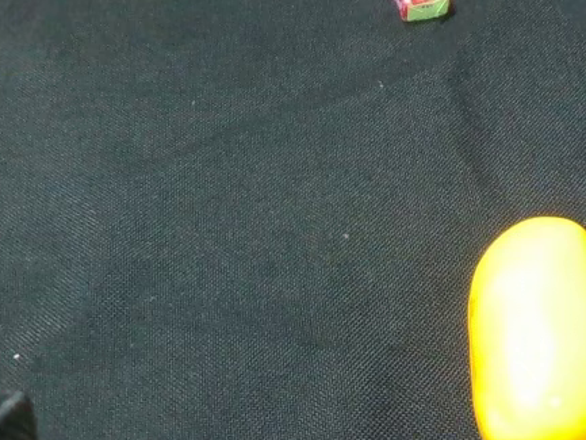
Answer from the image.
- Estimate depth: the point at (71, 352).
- around 0.391 meters
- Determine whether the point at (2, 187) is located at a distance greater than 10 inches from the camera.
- yes
